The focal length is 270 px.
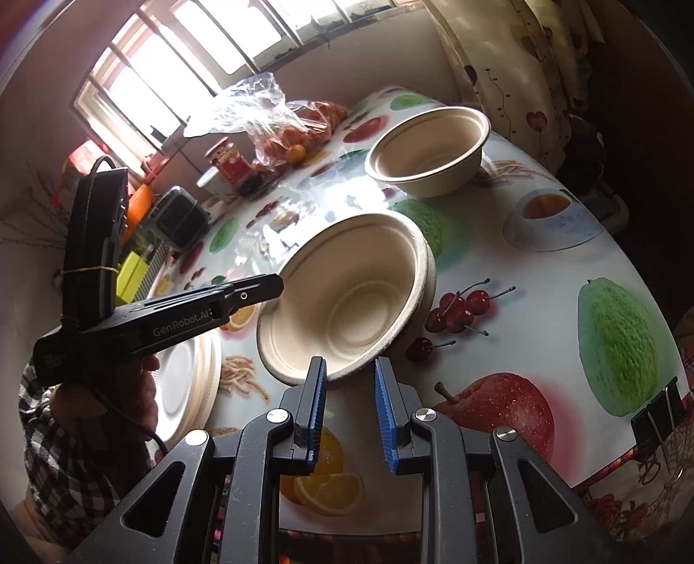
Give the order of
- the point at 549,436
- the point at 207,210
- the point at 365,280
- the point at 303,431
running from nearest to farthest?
the point at 303,431 → the point at 549,436 → the point at 365,280 → the point at 207,210

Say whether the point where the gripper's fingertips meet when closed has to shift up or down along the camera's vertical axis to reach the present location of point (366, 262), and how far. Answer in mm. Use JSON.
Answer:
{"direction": "up", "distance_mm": 62}

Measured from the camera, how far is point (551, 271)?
0.475ft

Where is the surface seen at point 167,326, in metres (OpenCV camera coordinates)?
(-0.084, 0.014, 0.106)

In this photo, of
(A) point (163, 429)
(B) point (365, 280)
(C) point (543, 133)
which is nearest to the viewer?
(B) point (365, 280)

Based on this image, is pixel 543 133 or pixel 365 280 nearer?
pixel 365 280

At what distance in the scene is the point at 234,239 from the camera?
427mm

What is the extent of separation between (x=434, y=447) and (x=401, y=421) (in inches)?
0.59

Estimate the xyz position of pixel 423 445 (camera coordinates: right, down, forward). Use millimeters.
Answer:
(23, 45, 69)

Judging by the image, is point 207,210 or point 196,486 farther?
point 207,210

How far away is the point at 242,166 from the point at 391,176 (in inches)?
14.98

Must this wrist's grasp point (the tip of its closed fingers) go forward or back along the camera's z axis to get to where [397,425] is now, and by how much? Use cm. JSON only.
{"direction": "back", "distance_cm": 5.5}

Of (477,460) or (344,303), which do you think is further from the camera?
(344,303)

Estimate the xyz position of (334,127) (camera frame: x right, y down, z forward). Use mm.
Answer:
(-26, -363, 496)

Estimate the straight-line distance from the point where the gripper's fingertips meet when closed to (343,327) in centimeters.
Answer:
7.3

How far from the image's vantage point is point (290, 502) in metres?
0.15

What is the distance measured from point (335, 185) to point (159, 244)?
0.71 m

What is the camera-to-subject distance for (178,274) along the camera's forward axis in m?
0.51

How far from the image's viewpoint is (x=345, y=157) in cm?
39.3

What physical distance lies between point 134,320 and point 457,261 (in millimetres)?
210

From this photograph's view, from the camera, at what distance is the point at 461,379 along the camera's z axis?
0.15 metres

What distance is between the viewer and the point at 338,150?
426mm

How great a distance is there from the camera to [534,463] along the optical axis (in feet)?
0.16

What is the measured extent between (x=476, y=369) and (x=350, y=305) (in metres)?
0.10

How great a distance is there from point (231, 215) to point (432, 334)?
0.49 metres

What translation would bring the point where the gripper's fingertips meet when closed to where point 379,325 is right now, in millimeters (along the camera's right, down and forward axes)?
(22, -16, 56)

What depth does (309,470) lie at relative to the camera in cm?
6.8
